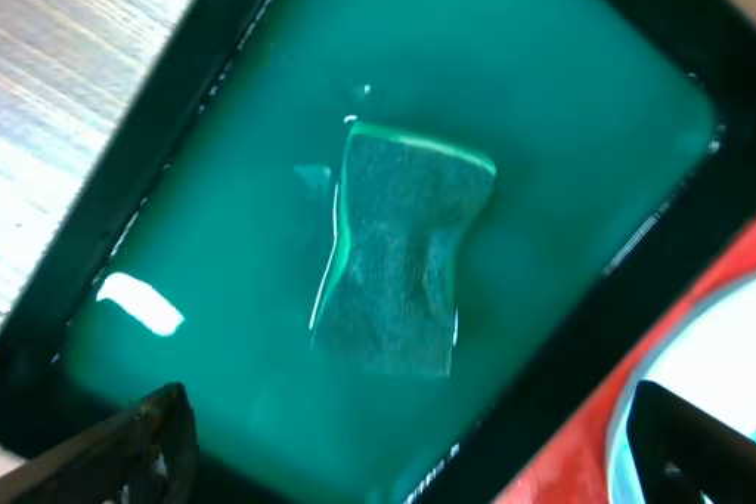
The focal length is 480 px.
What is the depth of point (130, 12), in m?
0.17
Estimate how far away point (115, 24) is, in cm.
17.5
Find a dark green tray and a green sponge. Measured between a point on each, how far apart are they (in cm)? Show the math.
Dark green tray: pixel (235, 164), depth ≈ 18.7 cm
Green sponge: pixel (400, 250), depth ≈ 17.6 cm
Difference across the image ≈ 7.3 cm
Depth difference = 18.7 − 17.6 = 1.1 cm
Distance = √(difference across the image² + depth difference²) = √(7.3² + 1.1²) = 7.4 cm
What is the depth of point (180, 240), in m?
0.19
